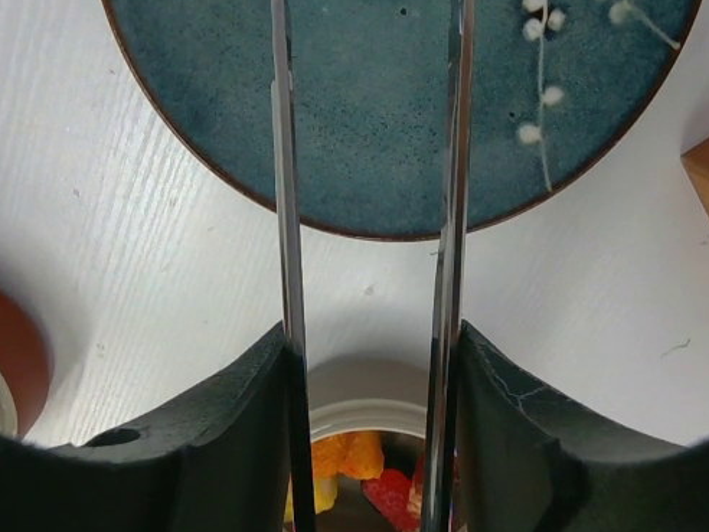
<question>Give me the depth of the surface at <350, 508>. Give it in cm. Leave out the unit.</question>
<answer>32</answer>
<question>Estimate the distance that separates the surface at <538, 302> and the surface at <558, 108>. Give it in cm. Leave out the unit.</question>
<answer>10</answer>
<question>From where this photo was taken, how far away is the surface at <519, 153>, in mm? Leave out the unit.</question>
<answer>224</answer>
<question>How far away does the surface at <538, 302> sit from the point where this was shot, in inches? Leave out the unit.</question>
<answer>11</answer>
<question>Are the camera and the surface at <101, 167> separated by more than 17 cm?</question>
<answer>Yep</answer>
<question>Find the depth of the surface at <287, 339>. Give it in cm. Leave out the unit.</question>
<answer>12</answer>
